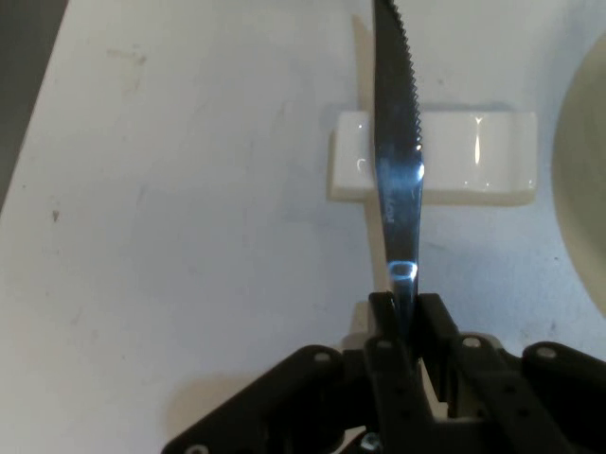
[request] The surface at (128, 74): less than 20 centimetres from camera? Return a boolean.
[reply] False
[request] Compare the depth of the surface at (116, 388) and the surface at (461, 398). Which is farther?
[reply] The surface at (116, 388).
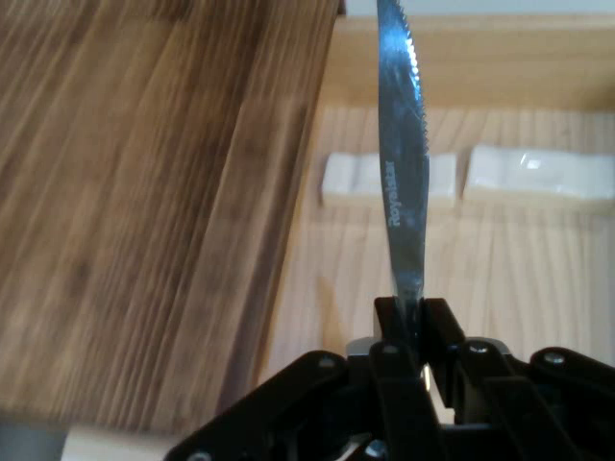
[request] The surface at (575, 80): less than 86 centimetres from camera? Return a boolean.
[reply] True
